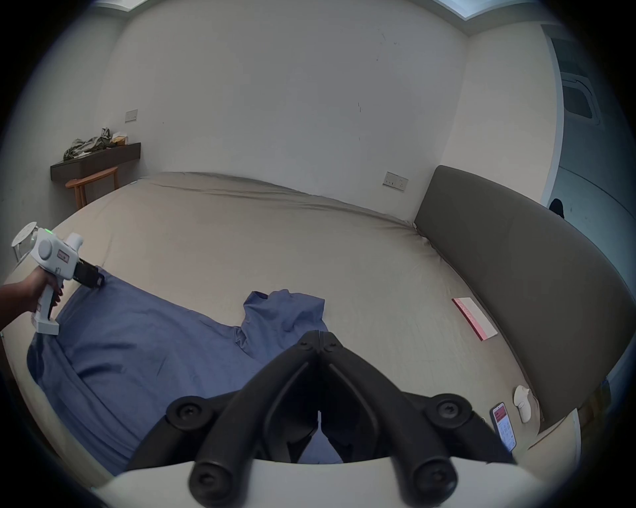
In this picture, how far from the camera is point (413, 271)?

69.1 cm

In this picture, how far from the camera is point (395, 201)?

126.3 cm

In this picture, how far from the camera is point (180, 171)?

106.8 cm

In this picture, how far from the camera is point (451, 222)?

89.7 cm

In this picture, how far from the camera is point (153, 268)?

35.7 cm

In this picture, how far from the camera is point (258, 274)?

46.0 cm

